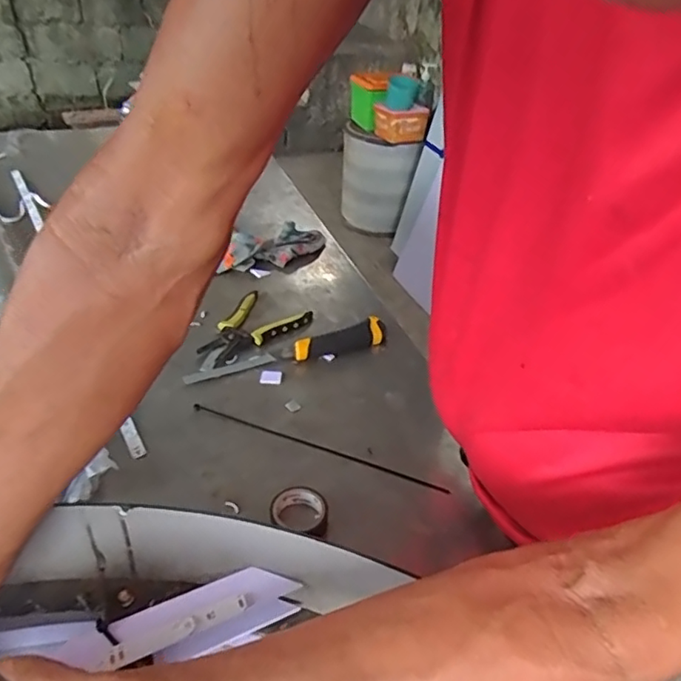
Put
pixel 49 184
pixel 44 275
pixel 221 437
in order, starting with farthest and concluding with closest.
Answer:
pixel 49 184, pixel 221 437, pixel 44 275

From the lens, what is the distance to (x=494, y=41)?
0.24 metres

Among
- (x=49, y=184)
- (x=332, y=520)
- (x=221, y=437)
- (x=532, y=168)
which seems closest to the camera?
(x=532, y=168)

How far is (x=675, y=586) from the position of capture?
8.80 inches

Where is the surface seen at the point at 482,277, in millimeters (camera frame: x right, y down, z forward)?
(78, -34, 318)

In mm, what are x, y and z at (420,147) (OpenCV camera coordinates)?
(359, -870, 2630)

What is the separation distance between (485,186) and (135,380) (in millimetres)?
204

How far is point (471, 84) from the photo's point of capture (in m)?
0.26

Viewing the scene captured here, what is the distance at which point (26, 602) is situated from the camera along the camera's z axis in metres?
0.39

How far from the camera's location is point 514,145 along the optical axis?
0.25 metres

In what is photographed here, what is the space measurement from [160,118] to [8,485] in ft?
0.66

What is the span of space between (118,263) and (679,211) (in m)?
0.24

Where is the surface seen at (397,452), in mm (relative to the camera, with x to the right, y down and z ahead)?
(64, 124, 646)

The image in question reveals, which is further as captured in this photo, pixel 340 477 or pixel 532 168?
pixel 340 477

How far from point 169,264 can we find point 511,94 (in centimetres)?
17.3

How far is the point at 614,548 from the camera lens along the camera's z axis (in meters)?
0.26

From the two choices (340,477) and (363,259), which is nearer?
(340,477)

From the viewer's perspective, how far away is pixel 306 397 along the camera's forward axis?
27.43 inches

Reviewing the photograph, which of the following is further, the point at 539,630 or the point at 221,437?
the point at 221,437

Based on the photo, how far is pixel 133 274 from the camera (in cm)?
28.2

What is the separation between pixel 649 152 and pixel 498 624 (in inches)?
7.86

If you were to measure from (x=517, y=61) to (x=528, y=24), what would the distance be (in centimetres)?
1.4

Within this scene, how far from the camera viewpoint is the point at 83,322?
28.3 cm
